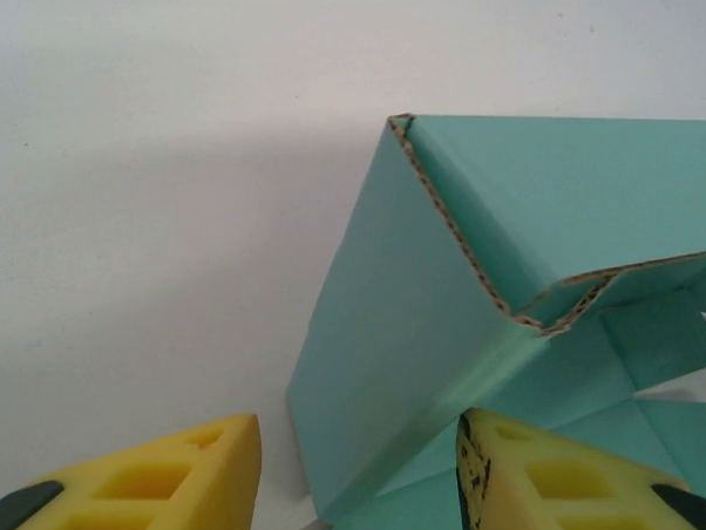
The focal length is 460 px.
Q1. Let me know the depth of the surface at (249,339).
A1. 6.0in

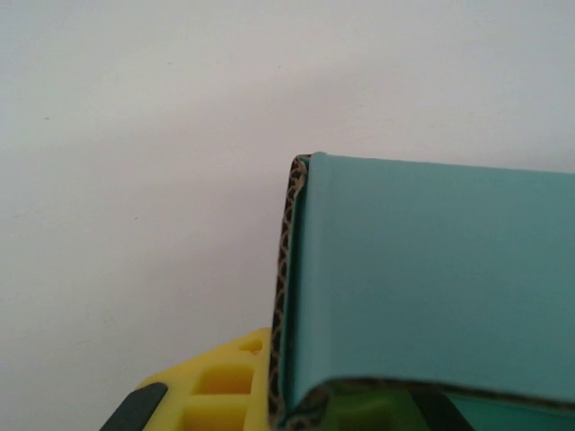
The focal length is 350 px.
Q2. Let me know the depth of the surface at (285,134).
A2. 7.5in

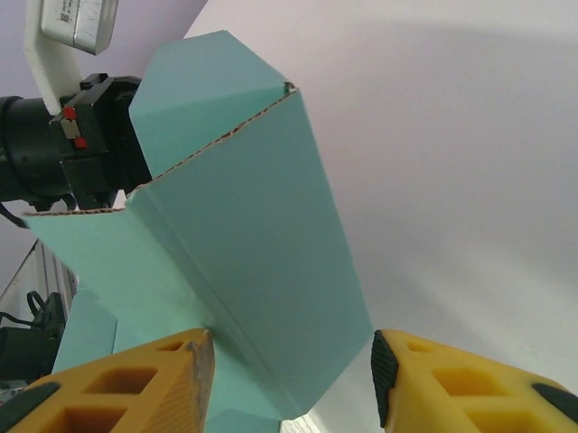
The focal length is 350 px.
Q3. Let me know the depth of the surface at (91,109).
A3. 6.7in

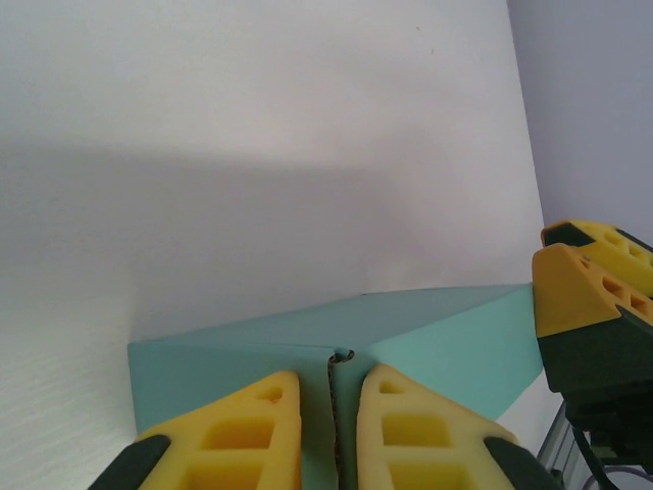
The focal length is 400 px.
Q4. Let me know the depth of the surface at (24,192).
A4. 5.1in

